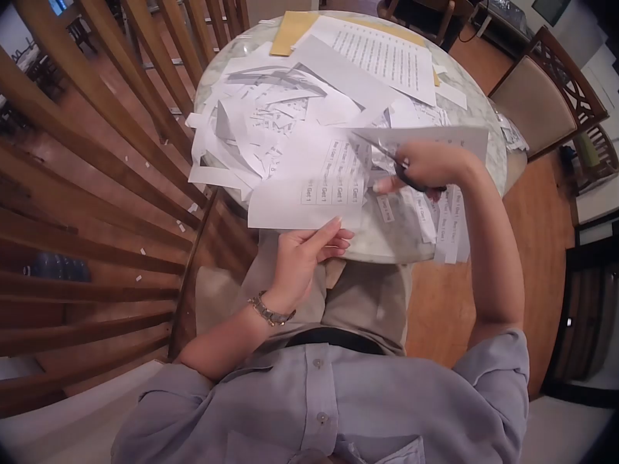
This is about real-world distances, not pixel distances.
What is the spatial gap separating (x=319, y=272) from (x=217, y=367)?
26.6cm

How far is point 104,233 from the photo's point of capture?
3.400ft

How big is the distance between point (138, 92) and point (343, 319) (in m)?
0.69

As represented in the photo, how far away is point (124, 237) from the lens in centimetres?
102.6

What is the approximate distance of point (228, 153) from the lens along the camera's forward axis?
1.091ft

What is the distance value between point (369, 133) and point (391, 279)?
0.827 feet

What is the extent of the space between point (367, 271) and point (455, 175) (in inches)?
10.55

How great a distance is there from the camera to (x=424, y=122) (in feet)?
1.20

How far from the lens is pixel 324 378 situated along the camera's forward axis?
0.23m

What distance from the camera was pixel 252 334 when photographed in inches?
9.92

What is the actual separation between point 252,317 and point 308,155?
231 millimetres

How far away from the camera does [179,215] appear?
792mm

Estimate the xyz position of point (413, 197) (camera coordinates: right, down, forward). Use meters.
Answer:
(0.158, -0.051, 0.334)

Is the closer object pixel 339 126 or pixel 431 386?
pixel 431 386

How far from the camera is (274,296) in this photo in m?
0.25

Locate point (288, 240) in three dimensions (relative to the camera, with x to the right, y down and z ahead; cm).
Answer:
(-2.3, 1.0, 26.3)

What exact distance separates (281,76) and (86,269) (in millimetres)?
1511

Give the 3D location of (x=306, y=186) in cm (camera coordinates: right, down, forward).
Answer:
(-0.4, -4.9, 25.8)

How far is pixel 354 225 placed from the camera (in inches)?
10.31
